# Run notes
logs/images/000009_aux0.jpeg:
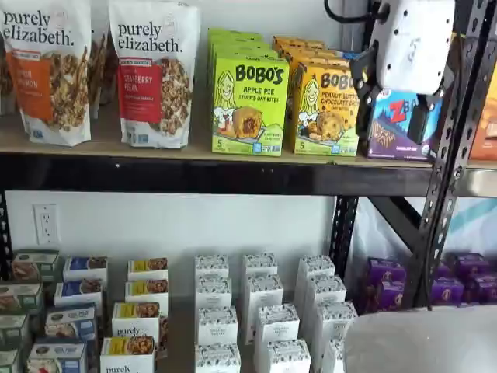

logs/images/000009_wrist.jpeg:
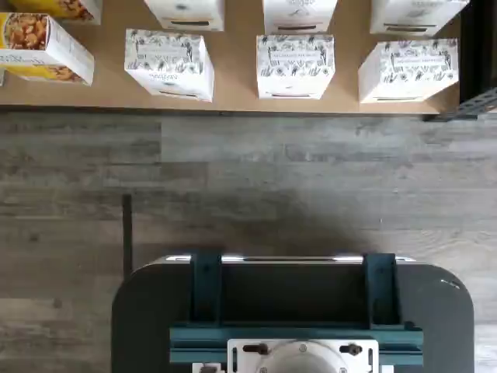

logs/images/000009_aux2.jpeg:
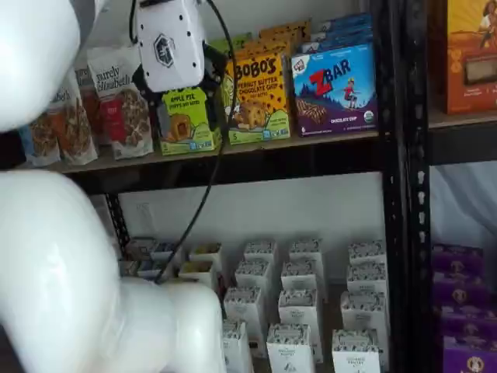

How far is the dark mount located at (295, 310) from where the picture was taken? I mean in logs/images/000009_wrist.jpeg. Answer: Around 0.649 meters.
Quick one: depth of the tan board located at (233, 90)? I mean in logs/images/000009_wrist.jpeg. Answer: Around 0.912 meters.
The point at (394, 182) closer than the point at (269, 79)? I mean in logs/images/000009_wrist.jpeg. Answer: No.
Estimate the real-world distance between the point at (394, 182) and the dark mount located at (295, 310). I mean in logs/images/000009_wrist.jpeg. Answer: Around 0.441 meters.
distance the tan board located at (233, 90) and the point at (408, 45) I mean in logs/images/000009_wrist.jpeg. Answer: Around 0.337 meters.
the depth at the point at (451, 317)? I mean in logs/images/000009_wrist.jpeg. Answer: Around 0.647 meters.
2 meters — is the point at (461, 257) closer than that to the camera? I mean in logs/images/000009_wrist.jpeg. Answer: Yes.
